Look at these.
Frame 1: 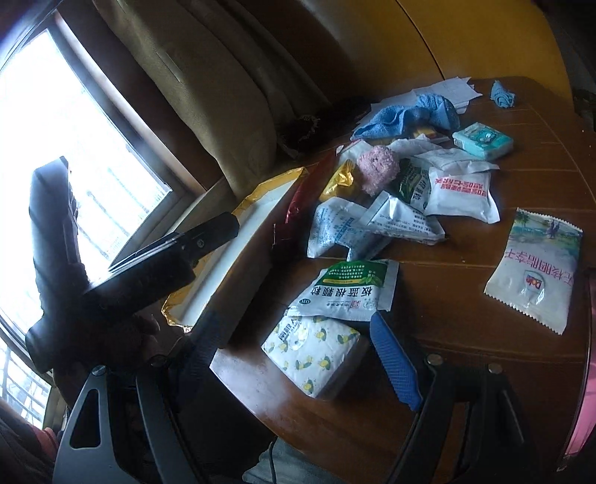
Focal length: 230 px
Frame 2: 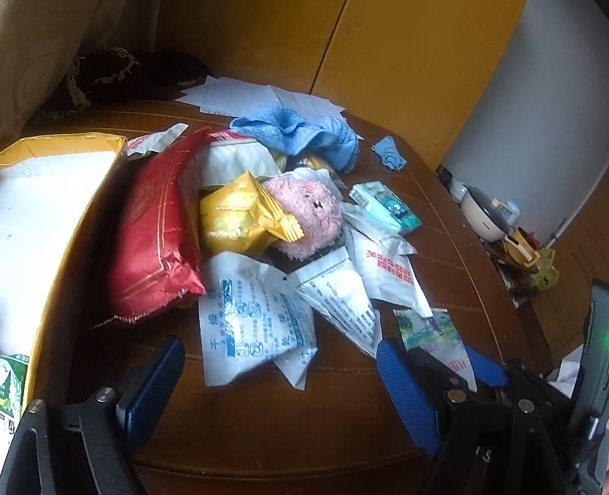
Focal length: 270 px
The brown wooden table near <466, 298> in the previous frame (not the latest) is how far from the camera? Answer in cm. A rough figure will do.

12 centimetres

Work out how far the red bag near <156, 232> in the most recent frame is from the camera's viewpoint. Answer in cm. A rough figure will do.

12 centimetres

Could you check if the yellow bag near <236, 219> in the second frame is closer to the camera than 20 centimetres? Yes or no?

yes

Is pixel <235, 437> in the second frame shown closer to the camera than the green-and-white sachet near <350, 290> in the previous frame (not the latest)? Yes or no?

yes

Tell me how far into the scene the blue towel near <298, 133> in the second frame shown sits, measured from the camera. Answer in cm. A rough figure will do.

28 centimetres

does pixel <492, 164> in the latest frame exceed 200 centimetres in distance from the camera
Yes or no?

no

